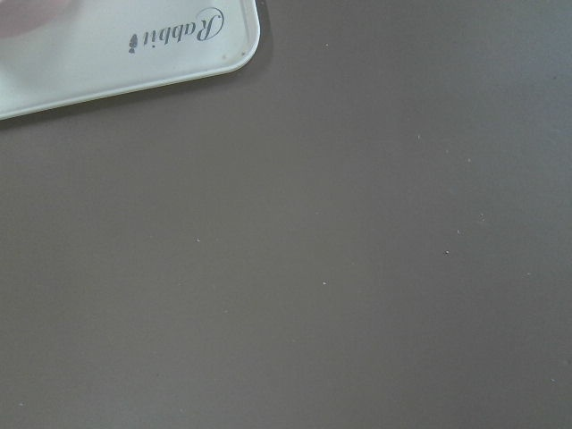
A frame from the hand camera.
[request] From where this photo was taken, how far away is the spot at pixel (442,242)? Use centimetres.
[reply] Approximately 35.4 centimetres.
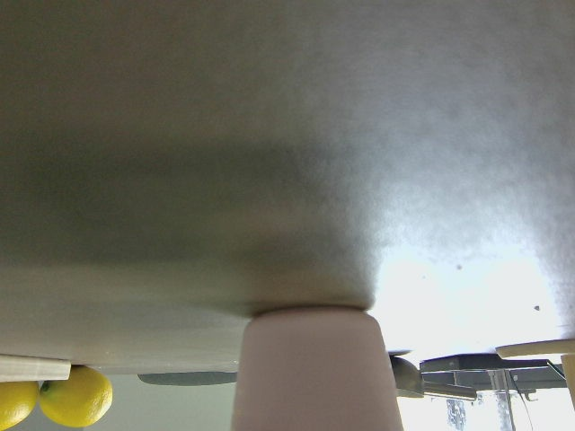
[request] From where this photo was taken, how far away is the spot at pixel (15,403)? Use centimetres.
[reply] Approximately 40.6 centimetres.
